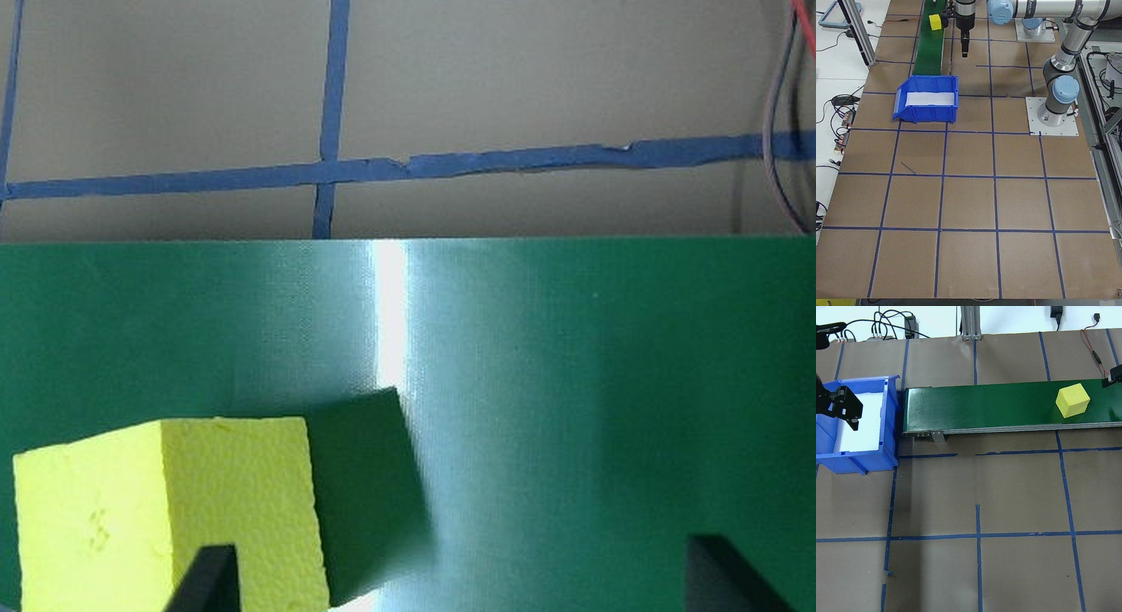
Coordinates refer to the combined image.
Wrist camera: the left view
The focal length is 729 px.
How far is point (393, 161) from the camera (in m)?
0.308
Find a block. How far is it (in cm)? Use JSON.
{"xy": [172, 543], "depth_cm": 18.7}
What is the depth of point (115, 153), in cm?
39.4
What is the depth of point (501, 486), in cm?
20.0
